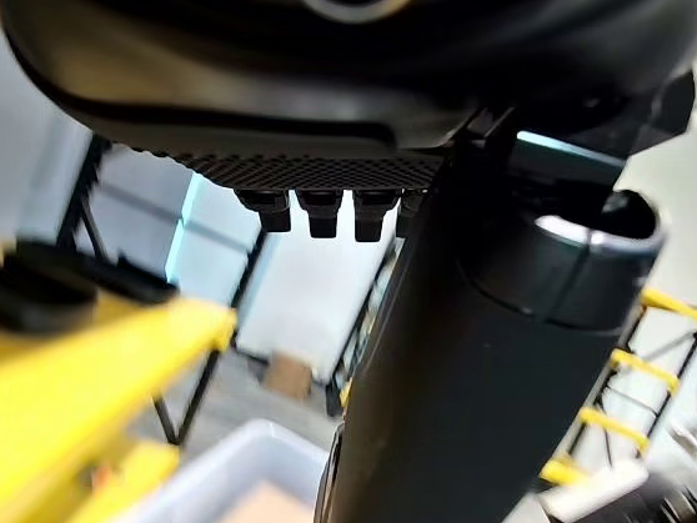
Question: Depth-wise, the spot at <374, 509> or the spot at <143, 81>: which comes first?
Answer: the spot at <143, 81>

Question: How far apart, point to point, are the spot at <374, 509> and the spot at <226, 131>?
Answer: 3.0 inches

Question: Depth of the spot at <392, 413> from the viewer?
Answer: 2.6 inches

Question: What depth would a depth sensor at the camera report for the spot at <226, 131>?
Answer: 2.2 inches

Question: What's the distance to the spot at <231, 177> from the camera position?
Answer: 3.6 inches

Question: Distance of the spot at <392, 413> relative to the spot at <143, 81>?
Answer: 2.5 inches

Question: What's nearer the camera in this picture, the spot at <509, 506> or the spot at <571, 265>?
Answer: the spot at <571, 265>

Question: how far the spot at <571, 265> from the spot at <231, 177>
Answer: 2.9 inches

